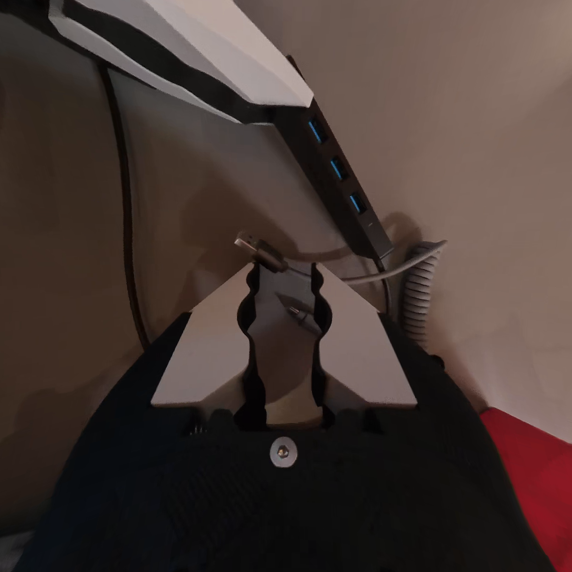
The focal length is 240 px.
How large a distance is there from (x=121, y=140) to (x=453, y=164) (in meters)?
0.21

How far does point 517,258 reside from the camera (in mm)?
193

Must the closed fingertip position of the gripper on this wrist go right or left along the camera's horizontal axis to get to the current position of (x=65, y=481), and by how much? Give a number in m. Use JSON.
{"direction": "left", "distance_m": 0.045}

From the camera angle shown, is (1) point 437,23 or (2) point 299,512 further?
(1) point 437,23

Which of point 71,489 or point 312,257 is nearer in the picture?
point 71,489

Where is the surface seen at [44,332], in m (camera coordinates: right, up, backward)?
(-0.142, -0.028, -0.141)

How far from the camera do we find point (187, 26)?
0.07 m

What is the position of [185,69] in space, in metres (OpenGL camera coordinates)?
(-0.047, 0.102, -0.113)

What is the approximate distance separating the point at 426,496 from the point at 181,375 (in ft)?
0.21

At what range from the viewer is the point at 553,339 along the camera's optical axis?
209 millimetres

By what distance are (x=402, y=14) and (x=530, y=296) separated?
0.747 ft

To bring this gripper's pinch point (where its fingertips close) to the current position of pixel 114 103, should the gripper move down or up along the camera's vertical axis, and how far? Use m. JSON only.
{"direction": "up", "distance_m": 0.085}

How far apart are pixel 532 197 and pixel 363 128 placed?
14.8cm

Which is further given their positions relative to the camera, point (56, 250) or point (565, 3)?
point (565, 3)

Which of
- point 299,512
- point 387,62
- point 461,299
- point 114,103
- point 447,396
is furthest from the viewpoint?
point 461,299

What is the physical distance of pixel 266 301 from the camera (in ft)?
0.53

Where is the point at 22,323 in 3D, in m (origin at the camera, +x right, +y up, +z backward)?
(-0.152, -0.022, -0.139)

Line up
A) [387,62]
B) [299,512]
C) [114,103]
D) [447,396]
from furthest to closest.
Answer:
[387,62]
[114,103]
[447,396]
[299,512]

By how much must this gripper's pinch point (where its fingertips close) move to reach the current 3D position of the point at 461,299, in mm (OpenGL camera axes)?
(138, -24, -35)

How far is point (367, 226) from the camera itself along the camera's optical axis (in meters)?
0.13

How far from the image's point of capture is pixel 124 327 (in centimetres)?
14.8

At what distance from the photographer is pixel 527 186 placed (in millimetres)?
186

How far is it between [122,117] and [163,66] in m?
0.04

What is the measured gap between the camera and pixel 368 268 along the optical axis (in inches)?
6.78

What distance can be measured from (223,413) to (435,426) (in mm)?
52

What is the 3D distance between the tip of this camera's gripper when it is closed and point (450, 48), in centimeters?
18.5

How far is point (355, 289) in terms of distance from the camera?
0.566 ft
